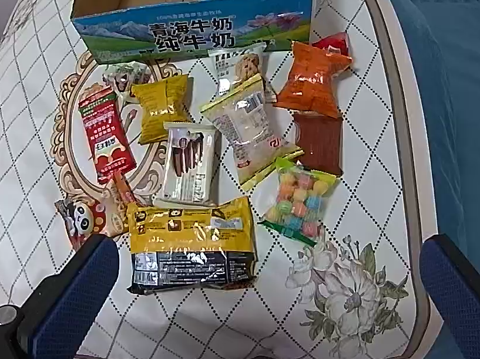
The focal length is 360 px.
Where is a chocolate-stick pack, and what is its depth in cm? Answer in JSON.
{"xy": [190, 166], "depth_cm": 41.6}
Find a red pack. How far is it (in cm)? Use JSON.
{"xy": [104, 134], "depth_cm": 44.7}
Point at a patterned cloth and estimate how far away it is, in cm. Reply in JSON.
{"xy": [360, 292], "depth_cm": 36.1}
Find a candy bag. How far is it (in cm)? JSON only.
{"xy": [299, 198], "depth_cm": 38.8}
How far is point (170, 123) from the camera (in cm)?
43.4
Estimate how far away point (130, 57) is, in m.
0.471
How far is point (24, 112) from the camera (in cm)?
46.6
